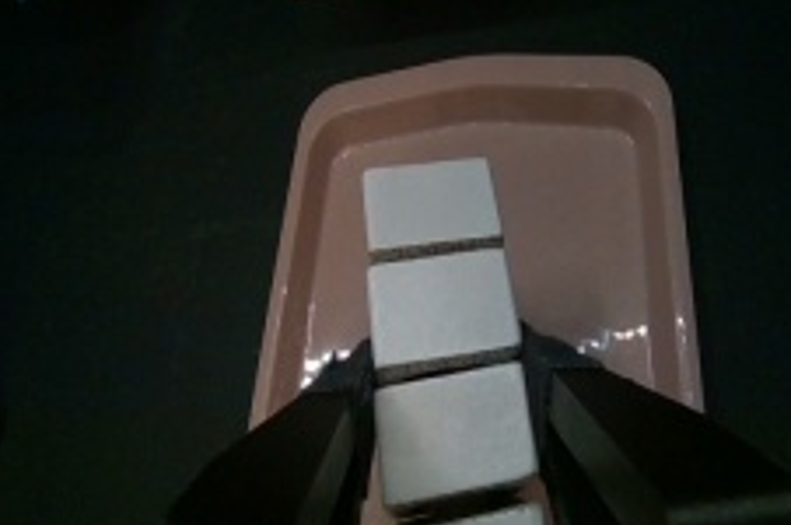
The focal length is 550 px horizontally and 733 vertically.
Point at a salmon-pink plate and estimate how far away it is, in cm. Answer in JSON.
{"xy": [638, 232], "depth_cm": 19.9}
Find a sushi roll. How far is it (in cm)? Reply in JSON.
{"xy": [449, 425], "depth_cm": 12.2}
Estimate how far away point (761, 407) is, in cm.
17.3
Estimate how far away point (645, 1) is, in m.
0.231
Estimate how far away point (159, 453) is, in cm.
20.7
